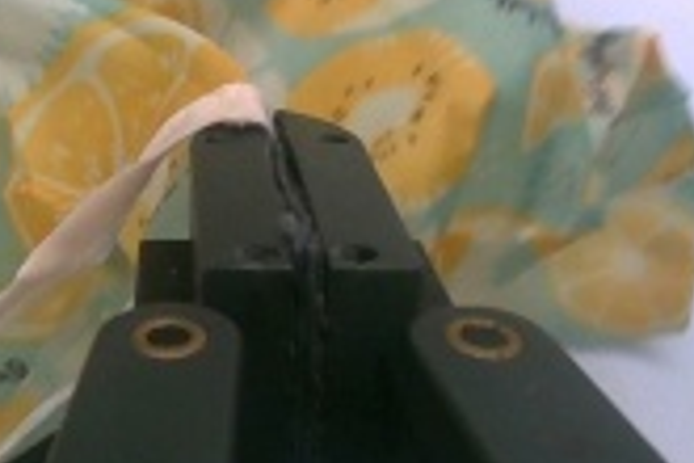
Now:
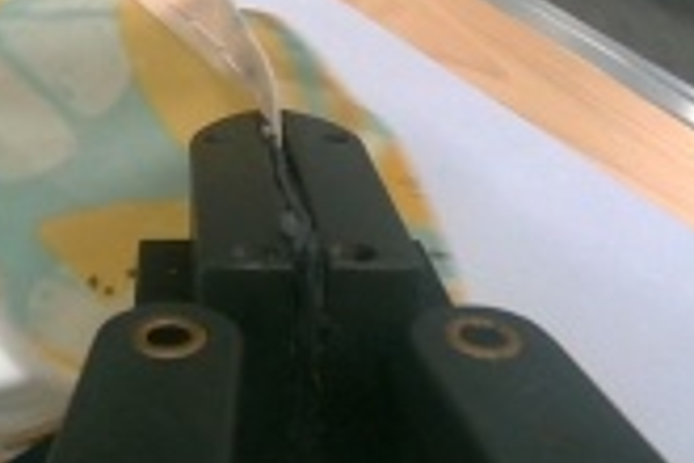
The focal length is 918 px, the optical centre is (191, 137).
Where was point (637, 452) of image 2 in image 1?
on the gripper
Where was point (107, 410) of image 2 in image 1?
on the gripper
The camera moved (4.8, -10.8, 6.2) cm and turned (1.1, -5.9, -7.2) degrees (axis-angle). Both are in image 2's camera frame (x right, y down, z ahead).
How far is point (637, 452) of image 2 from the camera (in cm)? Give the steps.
In image 1: it moves with the camera, so can't triangulate
Depth ≈ 5.8 cm
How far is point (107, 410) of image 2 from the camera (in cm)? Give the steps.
In image 1: it moves with the camera, so can't triangulate
Depth ≈ 6.3 cm
